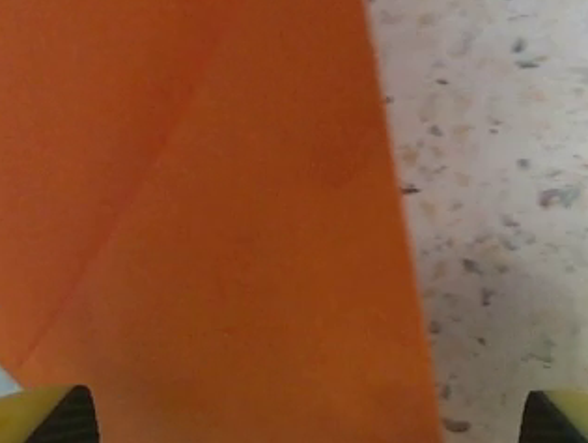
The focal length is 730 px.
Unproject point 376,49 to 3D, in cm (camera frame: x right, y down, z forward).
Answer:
(1.2, -2.6, 10.7)

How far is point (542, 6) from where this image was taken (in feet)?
0.331

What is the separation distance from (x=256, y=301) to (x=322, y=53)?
4.0cm

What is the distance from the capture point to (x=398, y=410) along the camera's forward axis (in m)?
0.114

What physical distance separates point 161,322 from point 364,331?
33 mm

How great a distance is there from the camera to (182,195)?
0.117 m

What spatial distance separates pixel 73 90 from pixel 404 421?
7.4 centimetres

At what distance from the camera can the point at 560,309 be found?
4.18 inches

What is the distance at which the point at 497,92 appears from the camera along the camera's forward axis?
104 mm

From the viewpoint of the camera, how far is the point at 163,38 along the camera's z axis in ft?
0.372

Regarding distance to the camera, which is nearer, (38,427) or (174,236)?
(38,427)

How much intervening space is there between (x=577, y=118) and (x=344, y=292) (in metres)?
0.043

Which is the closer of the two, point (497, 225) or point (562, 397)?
point (562, 397)

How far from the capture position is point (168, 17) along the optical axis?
0.113 metres

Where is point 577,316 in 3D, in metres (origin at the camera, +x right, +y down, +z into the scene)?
(0.041, 0.014, 0.106)

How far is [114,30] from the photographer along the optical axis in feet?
0.377

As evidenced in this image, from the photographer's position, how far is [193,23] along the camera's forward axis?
0.112 m

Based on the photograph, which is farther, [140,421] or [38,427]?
[140,421]

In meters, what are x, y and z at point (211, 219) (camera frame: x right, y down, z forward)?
(-0.013, 0.000, 0.116)

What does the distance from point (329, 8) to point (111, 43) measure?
0.118 ft
